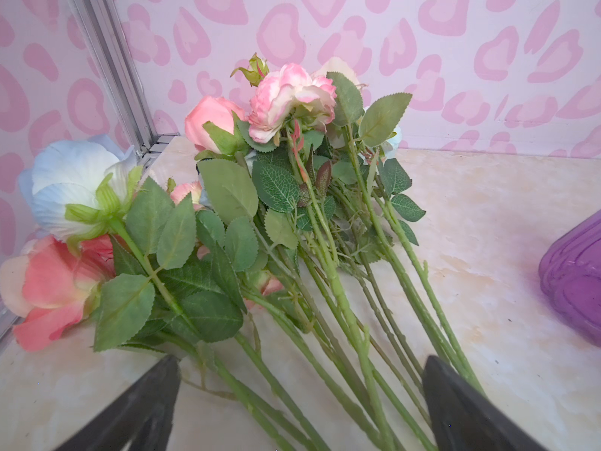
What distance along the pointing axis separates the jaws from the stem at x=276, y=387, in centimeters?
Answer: 3.8 centimeters
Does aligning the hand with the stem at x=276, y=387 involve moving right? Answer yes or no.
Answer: no
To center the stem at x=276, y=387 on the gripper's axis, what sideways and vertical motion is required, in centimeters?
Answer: 1.5 centimeters to the left, 7.2 centimeters down
